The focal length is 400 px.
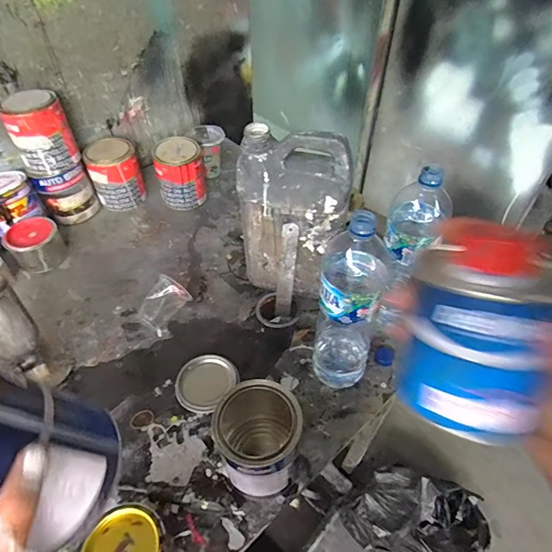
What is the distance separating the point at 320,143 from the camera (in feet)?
1.89

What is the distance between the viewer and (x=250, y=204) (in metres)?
0.63

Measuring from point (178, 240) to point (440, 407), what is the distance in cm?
77.8

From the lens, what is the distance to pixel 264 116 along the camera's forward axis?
258.6 cm

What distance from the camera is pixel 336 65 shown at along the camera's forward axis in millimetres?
2091

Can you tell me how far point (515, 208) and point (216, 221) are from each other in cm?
125.5

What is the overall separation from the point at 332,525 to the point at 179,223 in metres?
1.09

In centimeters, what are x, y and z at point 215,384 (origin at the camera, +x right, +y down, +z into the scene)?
(-10.2, 18.1, 67.1)

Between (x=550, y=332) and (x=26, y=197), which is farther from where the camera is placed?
(x=26, y=197)

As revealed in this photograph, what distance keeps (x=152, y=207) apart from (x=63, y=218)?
19.8cm

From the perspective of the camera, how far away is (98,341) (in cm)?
72.8

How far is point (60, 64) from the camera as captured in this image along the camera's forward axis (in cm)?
84.5

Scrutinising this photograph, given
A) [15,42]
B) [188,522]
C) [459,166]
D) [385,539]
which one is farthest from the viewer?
[459,166]

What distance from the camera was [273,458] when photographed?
0.48 meters

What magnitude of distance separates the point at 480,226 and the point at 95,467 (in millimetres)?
1721

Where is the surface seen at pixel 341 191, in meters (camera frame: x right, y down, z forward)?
(0.096, -0.125, 0.592)

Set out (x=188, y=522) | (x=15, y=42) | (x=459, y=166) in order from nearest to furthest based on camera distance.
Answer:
1. (x=188, y=522)
2. (x=15, y=42)
3. (x=459, y=166)

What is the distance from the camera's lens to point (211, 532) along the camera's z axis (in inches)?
20.49

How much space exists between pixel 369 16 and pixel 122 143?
1.43m

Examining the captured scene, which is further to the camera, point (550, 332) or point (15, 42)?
point (15, 42)

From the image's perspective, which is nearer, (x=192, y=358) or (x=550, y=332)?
(x=550, y=332)

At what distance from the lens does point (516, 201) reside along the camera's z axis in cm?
153.8

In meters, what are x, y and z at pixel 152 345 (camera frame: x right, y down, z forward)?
(-0.224, 0.126, 0.725)
